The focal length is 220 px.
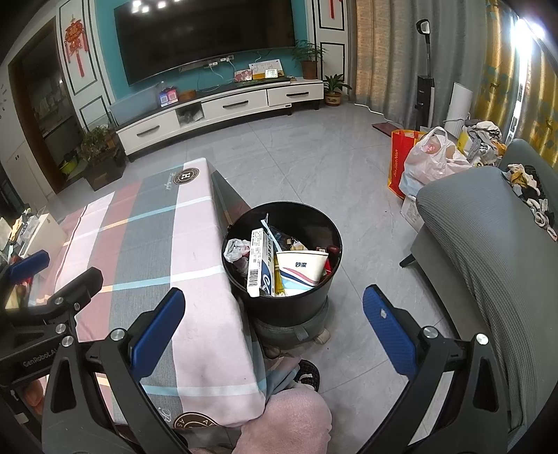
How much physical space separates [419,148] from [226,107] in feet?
5.316

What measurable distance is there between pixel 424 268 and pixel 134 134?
224.1 cm

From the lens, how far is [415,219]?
0.866m

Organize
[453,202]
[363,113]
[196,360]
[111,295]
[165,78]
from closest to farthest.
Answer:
[196,360], [111,295], [453,202], [165,78], [363,113]

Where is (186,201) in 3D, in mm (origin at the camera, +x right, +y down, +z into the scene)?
(-225, -64, 505)

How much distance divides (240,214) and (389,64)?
6.936 feet

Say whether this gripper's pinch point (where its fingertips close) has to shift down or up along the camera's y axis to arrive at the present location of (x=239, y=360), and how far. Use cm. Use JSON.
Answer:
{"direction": "down", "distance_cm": 15.5}

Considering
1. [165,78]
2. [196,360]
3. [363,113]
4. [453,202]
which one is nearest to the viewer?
[196,360]

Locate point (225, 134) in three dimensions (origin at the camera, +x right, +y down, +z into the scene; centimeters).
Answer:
(-44.8, -82.5, 175.0)

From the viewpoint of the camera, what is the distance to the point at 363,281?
0.764 metres

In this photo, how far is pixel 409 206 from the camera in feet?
2.912

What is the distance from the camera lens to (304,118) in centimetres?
186.3

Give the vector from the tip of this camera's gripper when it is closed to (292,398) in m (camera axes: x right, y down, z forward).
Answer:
(0.022, 0.203, 0.101)

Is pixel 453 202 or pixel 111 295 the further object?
pixel 453 202

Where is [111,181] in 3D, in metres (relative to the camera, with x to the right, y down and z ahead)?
(-1.503, -0.421, 1.503)

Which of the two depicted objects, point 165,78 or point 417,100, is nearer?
point 417,100

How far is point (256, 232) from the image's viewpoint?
41.3 centimetres

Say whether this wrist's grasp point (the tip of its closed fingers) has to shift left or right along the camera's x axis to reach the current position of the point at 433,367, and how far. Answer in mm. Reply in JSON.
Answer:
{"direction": "right", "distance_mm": 51}

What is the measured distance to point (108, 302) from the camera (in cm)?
32.5

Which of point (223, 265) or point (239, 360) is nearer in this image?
point (239, 360)

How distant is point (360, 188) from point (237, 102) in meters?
1.341

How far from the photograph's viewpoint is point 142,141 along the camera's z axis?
158.3 centimetres

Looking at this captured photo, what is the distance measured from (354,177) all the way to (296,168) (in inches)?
14.25

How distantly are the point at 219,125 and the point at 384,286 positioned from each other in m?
1.890

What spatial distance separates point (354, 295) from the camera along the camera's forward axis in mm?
731

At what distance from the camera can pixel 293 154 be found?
140.7 centimetres

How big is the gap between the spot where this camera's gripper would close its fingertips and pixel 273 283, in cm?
23.8
